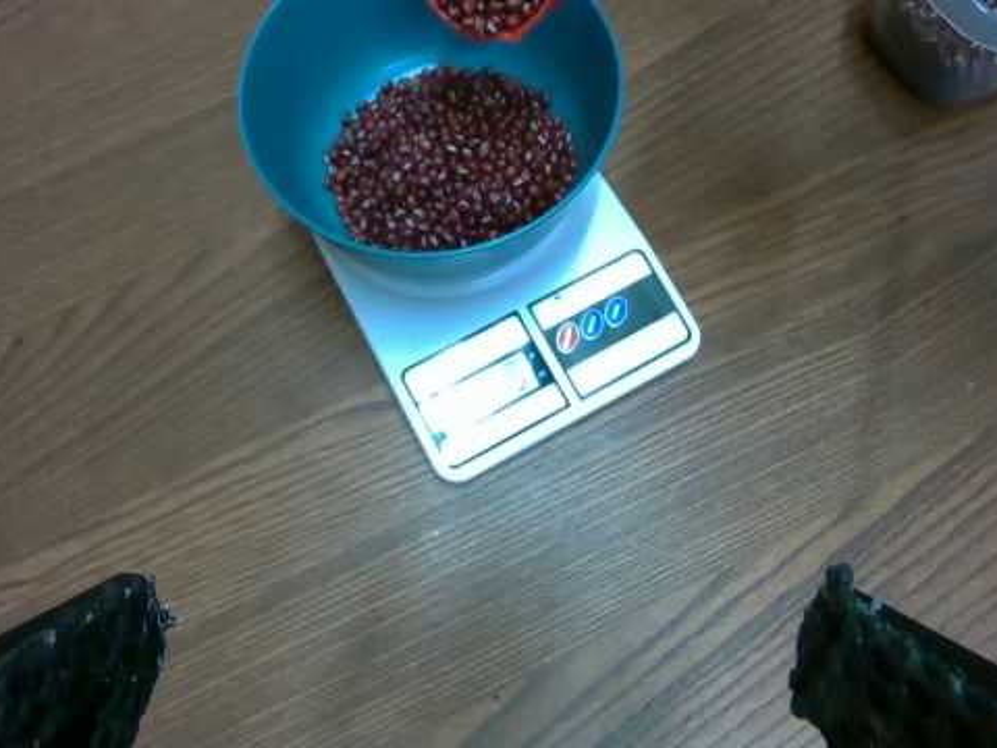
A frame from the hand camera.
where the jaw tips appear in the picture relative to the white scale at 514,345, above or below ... Below
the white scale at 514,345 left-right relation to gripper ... Right
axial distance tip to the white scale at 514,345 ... 0.245 metres
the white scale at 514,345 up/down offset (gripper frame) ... 0.066 metres down
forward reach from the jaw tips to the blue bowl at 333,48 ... 0.302 metres
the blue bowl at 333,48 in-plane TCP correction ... 0.078 metres left and 0.071 metres up
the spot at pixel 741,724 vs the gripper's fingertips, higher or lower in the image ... Lower
